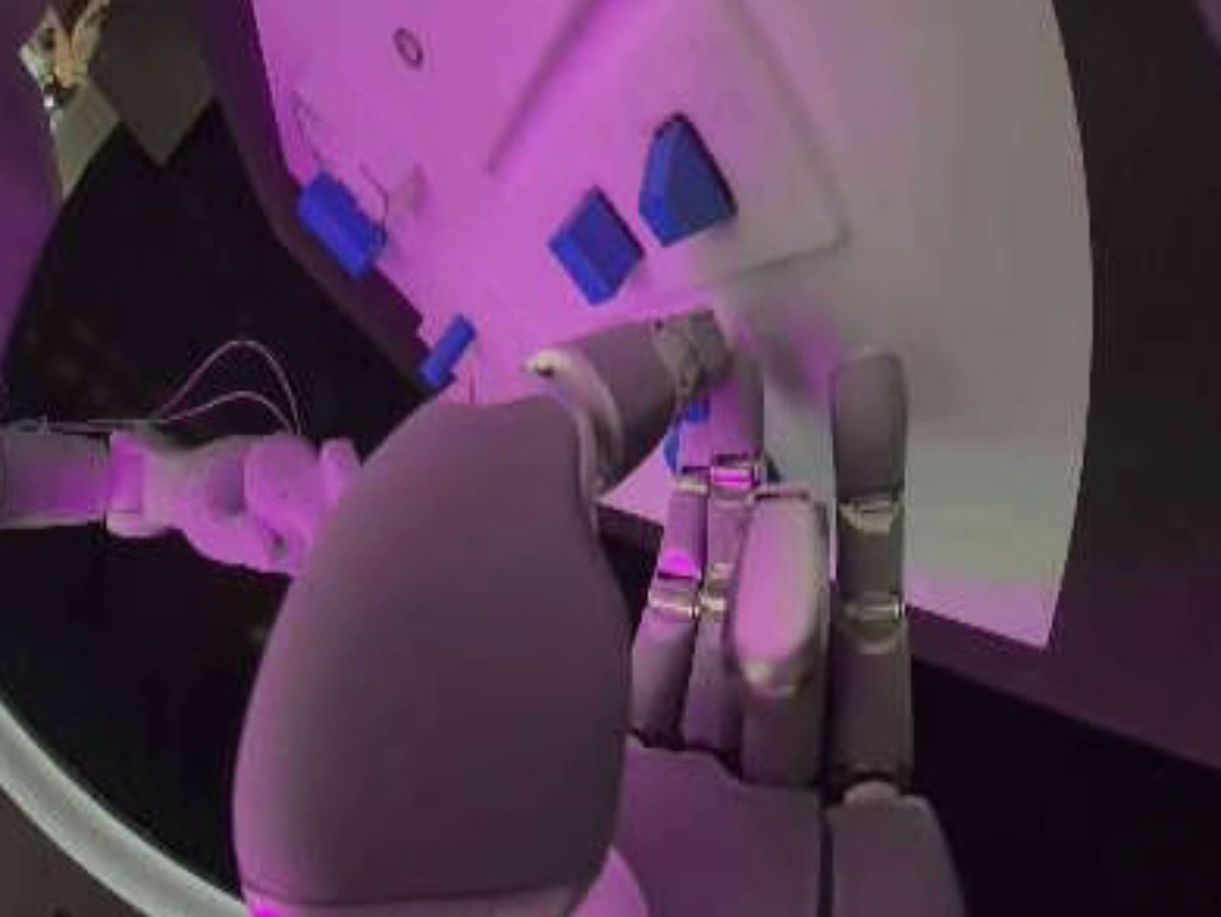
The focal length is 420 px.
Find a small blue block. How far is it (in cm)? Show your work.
Position in the image: (684, 192)
Endpoints: (655, 141), (700, 230)
Span in pixels = sqrt((700 - 655)^2 + (230 - 141)^2) = 100 px
Actual span ≈ 2.0 cm
Depth = focal length * actual span / span in pixels = 420 * 2.0 / 100 = 8.4 cm
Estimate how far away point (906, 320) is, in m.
0.085
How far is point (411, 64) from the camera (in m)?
0.108
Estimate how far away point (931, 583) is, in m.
0.149
